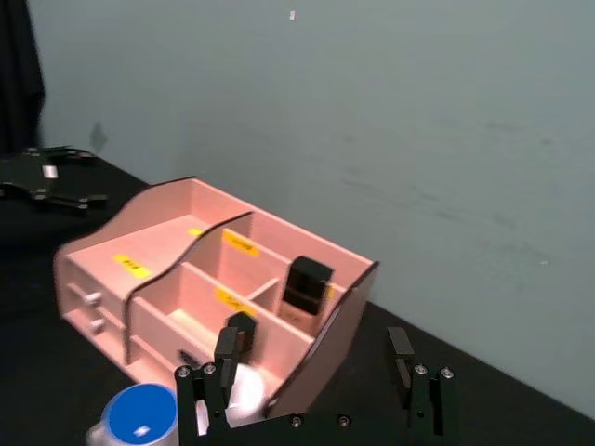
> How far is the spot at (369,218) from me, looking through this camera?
around 53.4 centimetres
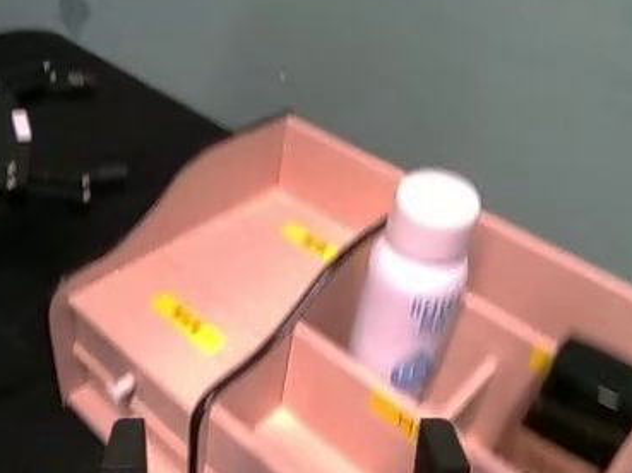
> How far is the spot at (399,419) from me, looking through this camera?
around 30.5 centimetres
